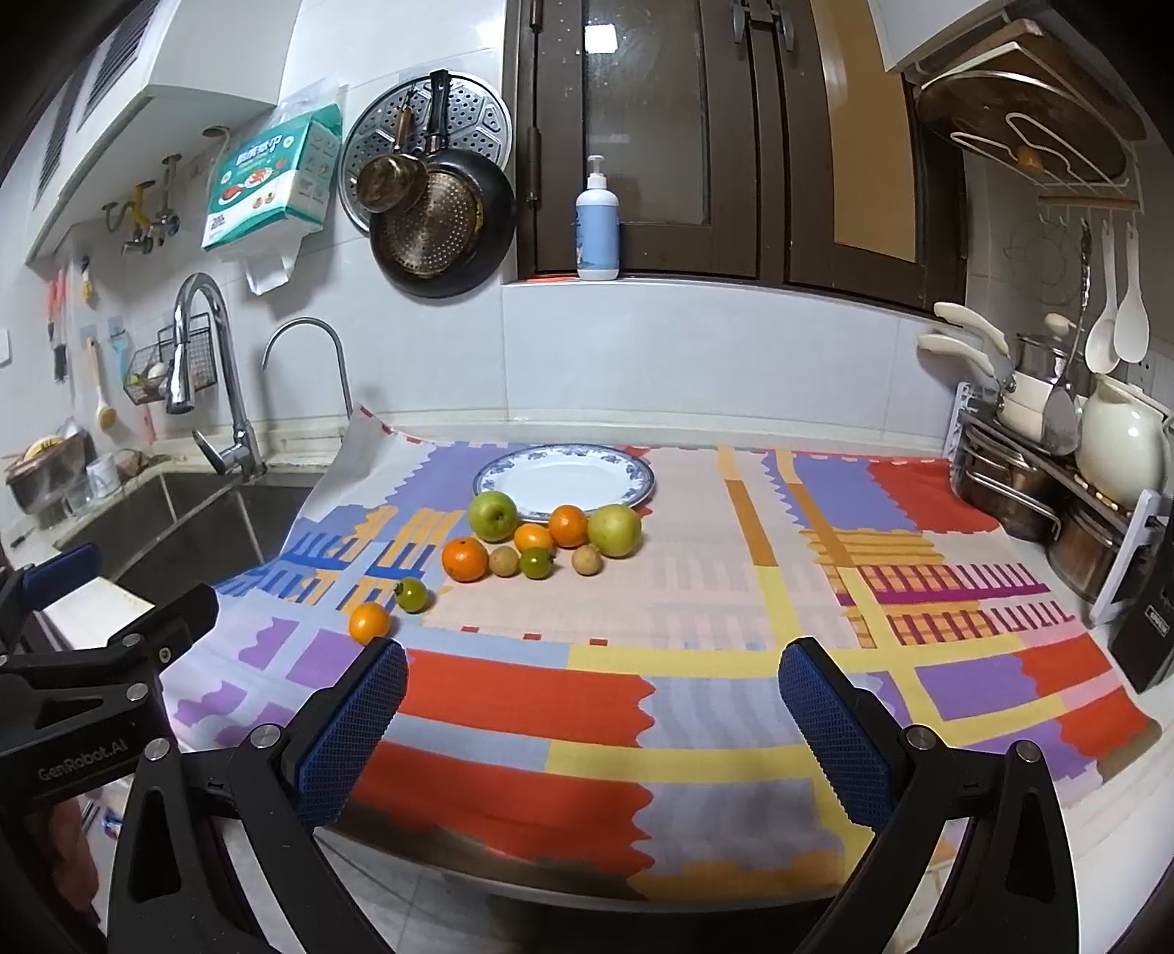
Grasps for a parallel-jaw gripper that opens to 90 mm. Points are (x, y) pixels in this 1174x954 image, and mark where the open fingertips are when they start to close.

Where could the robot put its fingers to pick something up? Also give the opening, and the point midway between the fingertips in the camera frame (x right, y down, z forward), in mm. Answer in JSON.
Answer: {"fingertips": [[386, 611], [441, 595]], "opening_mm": 49, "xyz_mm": [-150, 82, 350]}

